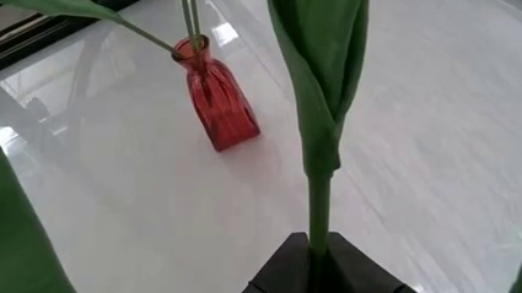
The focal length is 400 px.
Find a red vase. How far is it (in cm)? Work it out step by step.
Pixel: (221, 107)
Endpoints: (188, 40), (240, 143)
Apparent span = √((240 - 188)² + (143 - 40)²) = 115 px
Real span ≈ 11.6 cm
Distance from the camera = focal length · real span / apparent span = 400 · 11.6 / 115 = 40.3 cm
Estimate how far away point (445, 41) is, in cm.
43.4
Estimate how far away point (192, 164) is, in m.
0.432
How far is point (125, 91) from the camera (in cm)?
54.9
